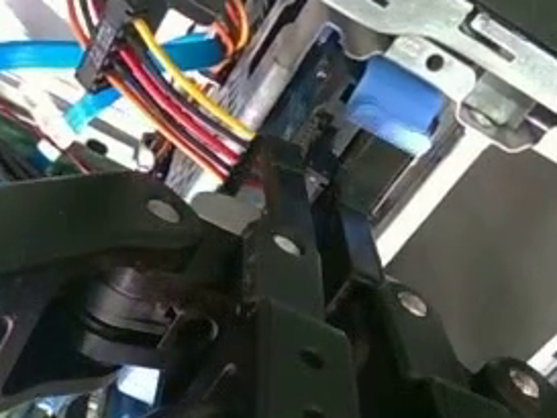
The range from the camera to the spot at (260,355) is 86 millimetres.
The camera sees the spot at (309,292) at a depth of 108 millimetres.
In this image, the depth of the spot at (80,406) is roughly 330 millimetres.
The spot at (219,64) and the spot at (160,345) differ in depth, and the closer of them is the spot at (160,345).
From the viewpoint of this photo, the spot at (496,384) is 116 millimetres away.
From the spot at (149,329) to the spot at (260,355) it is 27 millimetres.
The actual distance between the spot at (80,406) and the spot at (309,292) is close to 249 millimetres.
